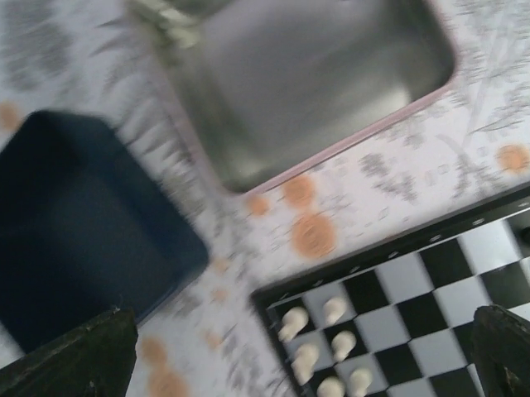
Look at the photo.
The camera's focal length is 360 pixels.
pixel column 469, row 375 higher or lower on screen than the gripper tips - Lower.
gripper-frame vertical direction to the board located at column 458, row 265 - Down.
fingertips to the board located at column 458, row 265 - 20.7 centimeters.
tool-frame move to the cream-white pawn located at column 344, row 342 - 3.5 centimeters right, 15.5 centimeters down, 13.9 centimeters forward.
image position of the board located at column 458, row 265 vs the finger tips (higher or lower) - Higher.
